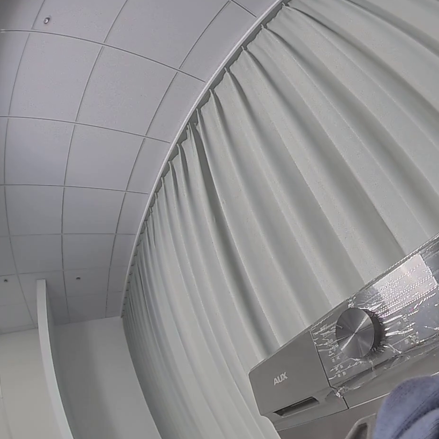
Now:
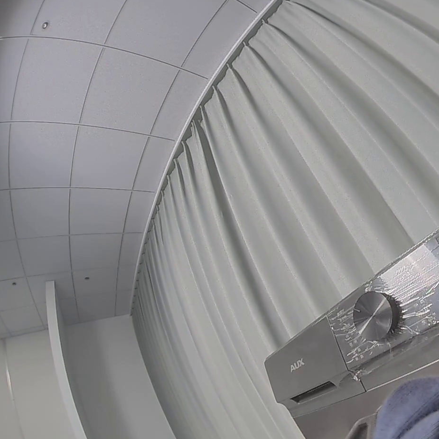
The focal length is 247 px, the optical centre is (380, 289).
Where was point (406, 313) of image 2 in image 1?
[390, 331]
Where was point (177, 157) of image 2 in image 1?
[172, 160]
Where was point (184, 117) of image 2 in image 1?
[180, 119]
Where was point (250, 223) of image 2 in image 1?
[241, 229]
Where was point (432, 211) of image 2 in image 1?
[423, 222]
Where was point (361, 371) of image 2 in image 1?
[344, 388]
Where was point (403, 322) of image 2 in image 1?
[386, 341]
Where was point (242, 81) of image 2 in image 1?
[239, 86]
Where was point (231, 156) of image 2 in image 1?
[225, 161]
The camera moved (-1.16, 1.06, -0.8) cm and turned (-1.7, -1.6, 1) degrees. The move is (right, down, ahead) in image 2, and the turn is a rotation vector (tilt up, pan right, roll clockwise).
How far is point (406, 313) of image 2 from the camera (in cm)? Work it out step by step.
Same point in image 1: (390, 331)
Lens distortion: small
With the camera's turn undone = (390, 331) rotated by (1.7, 1.6, -1) degrees = (398, 323)
Parallax in y = 323 - 313 = 10 px
Pixels from centre = 323 - 289 = 34 px
Depth = (focal length * move down - pixels from centre * move ahead) / parallax = (247 * 1.06 - 34 * (-0.8)) / 10 = (261.82 - (-27.2)) / 10 = 289.02 / 10 = 28.9 cm
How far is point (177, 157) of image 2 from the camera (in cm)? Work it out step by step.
Same point in image 1: (172, 160)
Lens distortion: too large to triangulate
Estimated depth ≈ 167.4 cm
